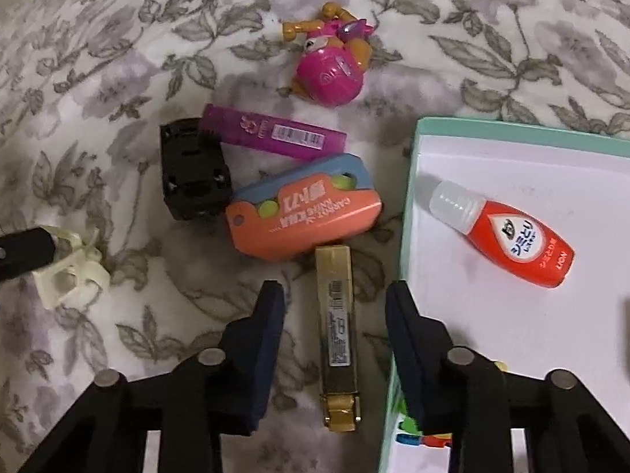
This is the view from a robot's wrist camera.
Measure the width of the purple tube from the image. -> 0.7 inches
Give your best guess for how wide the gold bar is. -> 0.6 inches
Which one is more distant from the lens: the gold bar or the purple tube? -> The purple tube
